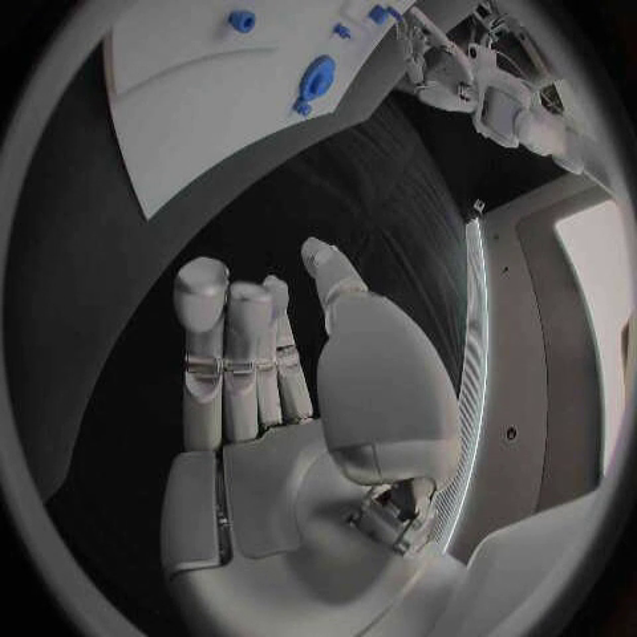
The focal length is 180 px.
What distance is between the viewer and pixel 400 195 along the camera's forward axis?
1074 millimetres

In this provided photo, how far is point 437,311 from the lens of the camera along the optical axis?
1.112 meters

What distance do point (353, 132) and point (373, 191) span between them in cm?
42.5

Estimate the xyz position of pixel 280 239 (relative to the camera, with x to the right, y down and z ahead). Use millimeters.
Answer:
(-122, -236, 639)

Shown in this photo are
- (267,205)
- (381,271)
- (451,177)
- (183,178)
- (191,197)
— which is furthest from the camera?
(451,177)

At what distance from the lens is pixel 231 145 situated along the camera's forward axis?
0.161m

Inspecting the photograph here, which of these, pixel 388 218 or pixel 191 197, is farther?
pixel 388 218

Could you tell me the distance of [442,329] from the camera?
112.7cm

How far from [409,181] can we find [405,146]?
455 millimetres

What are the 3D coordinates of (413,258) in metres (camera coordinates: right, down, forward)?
(0.658, -0.315, 1.037)

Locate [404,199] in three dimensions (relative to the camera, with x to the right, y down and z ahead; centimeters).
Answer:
(66.2, -68.9, 109.0)

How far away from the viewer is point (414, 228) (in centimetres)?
110.0

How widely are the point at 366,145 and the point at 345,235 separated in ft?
2.391

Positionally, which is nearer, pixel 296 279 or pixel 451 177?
pixel 296 279

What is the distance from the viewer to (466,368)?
1219 mm

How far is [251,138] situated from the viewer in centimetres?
18.0

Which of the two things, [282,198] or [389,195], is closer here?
[282,198]

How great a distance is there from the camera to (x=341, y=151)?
0.861m

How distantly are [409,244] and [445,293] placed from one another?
1.747ft

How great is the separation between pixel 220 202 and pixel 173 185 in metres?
0.124

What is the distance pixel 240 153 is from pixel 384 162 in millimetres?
1286

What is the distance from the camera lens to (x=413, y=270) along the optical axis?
1.017 m

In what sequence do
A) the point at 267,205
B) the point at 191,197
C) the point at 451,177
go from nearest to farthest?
the point at 191,197
the point at 267,205
the point at 451,177
